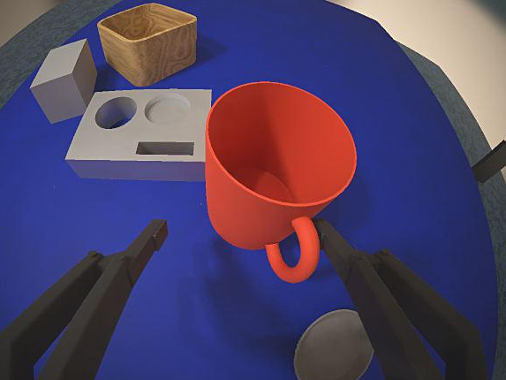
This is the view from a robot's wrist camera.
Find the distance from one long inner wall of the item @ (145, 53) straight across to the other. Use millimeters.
99 millimeters.
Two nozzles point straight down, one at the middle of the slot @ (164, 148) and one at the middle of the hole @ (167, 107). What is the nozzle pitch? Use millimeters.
49 millimeters.
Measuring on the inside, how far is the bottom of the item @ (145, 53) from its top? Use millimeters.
63 millimeters.
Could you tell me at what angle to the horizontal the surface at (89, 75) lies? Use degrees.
90°.
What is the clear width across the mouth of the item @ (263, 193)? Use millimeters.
82 millimeters.
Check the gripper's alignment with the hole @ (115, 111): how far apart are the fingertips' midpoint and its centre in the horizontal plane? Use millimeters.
166 millimeters.
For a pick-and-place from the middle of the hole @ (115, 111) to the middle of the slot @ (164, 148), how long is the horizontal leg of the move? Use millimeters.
74 millimeters.
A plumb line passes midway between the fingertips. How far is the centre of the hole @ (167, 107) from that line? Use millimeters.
138 millimeters.
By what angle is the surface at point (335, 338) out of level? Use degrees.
0°.
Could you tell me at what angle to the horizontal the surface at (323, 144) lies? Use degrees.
90°.
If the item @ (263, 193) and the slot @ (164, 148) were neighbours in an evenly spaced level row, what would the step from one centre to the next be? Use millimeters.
86 millimeters.
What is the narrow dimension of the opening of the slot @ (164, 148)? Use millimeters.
13 millimeters.
